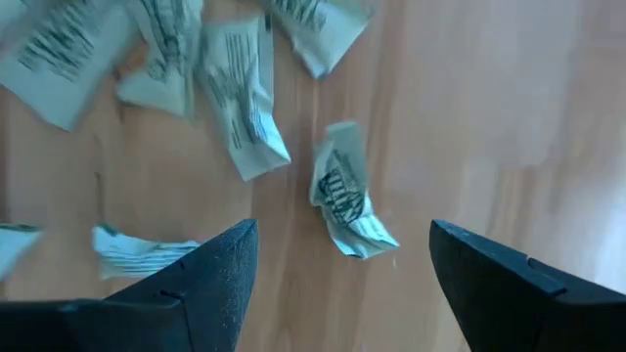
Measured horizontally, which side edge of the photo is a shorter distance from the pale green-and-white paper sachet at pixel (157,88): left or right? left
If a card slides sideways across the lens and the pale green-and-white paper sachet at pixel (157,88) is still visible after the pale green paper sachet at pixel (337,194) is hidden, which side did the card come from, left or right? right
